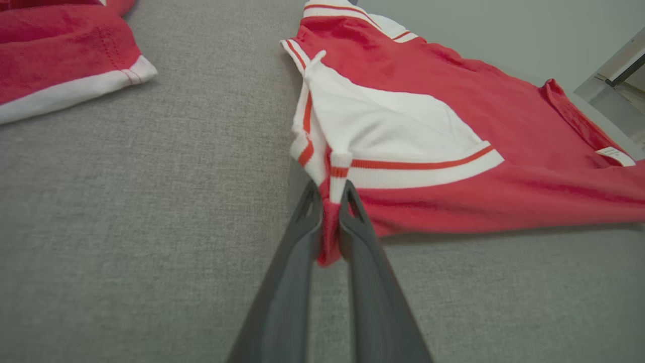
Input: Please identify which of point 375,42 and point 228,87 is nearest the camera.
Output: point 228,87
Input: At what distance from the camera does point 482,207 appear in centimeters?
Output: 15.6
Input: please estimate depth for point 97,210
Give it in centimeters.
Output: 10.6
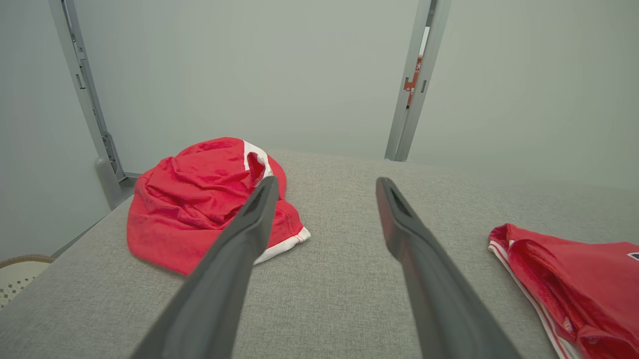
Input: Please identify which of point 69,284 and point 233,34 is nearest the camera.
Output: point 69,284
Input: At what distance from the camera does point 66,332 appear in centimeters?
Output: 18.0
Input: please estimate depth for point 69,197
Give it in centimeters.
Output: 56.6
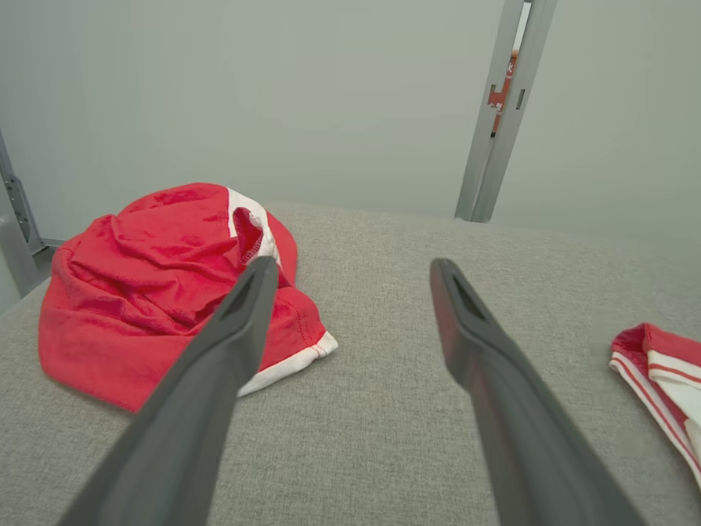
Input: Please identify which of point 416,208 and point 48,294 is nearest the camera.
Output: point 48,294
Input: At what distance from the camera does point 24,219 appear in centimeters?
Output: 84.2
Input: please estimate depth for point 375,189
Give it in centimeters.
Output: 78.1
